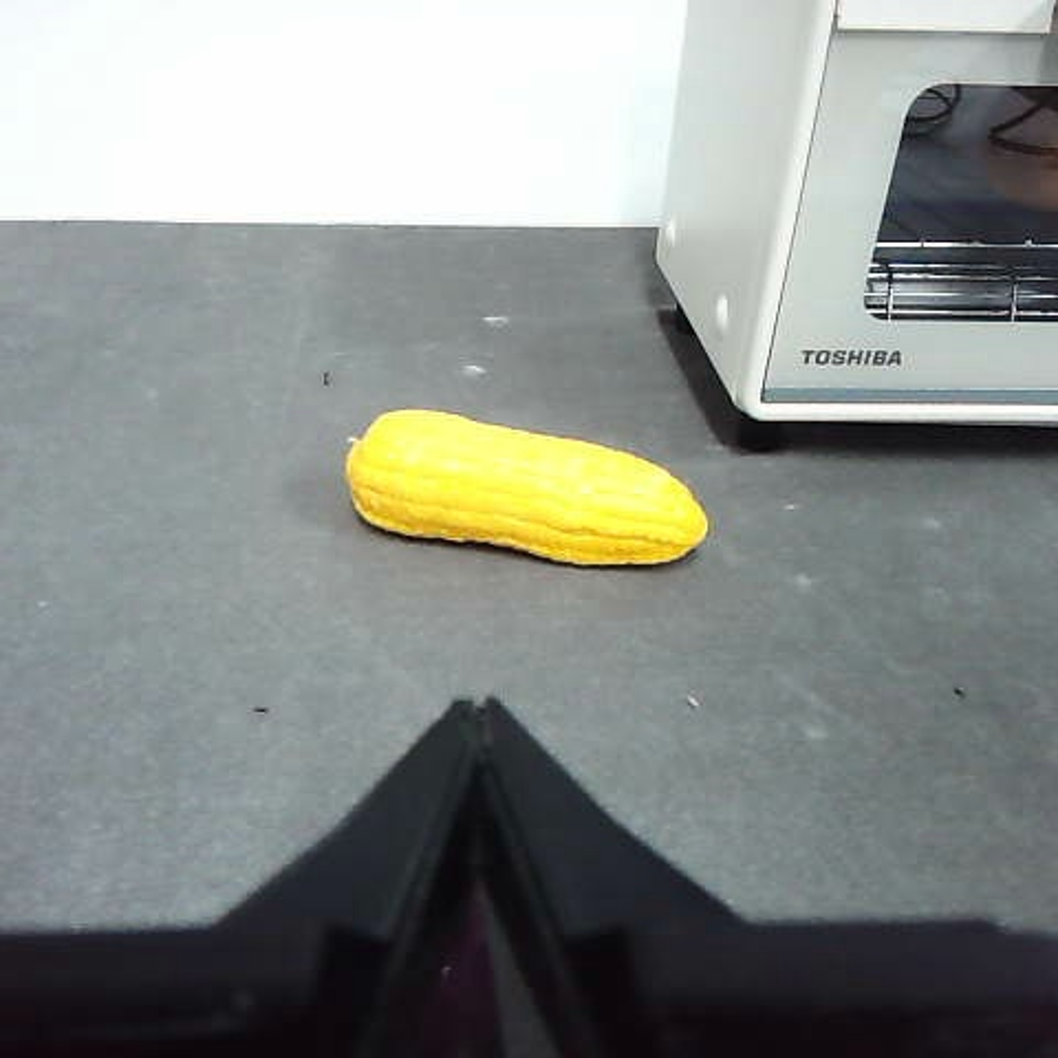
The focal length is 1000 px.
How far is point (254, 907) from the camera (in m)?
0.08
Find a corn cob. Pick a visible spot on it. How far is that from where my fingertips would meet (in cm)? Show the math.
Where the fingertips would meet: pixel (482, 771), depth: about 12.3 cm
Corn cob: pixel (523, 488), depth: about 35.6 cm
Ahead = object depth - fingertip depth = 35.6 - 12.3 = 23.3 cm
Right of the fingertips: about 1.6 cm
Down from the fingertips: about -4.5 cm
Total distance = sqrt(ahead^2 + right^2 + down^2) = sqrt(23.3^2 + 1.6^2 + (-4.5)^2) = 23.8 cm
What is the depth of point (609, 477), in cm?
35.6
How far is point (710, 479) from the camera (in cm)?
42.8
